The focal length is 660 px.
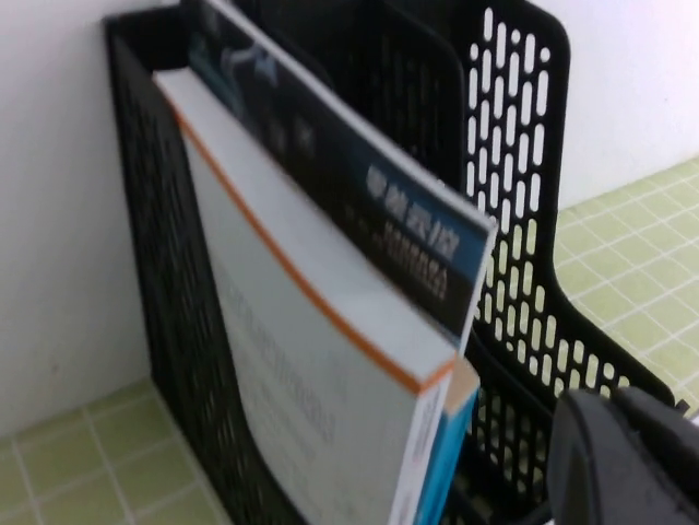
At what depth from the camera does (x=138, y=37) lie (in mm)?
380

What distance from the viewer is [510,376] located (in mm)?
486

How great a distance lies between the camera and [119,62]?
1.219ft

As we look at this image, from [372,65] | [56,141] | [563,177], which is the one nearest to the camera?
[56,141]

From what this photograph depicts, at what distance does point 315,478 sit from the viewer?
295 millimetres

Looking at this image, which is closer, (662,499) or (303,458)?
(662,499)

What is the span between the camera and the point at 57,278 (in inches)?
17.32

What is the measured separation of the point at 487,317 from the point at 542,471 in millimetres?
124

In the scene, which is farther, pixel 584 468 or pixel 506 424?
pixel 506 424

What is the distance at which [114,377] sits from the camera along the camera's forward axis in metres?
0.523

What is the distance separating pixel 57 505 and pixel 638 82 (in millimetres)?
680

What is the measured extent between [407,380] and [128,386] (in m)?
0.387

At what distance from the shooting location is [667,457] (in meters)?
0.092

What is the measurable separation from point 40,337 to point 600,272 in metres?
0.551

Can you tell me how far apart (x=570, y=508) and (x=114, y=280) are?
0.418 m

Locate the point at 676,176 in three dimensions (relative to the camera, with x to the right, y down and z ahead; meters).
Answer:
(0.438, -0.124, 0.907)

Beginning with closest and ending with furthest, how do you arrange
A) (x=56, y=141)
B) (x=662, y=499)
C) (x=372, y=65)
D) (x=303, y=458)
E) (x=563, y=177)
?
(x=662, y=499)
(x=303, y=458)
(x=56, y=141)
(x=372, y=65)
(x=563, y=177)

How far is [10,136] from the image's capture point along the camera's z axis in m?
0.373

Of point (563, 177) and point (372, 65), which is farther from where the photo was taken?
point (563, 177)

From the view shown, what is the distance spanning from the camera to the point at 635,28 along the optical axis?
2.150 ft

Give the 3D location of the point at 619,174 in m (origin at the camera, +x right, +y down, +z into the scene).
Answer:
(0.334, -0.118, 0.838)

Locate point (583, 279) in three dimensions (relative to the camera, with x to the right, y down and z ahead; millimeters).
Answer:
(246, 12, 712)

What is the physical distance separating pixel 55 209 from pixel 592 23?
48.5 cm
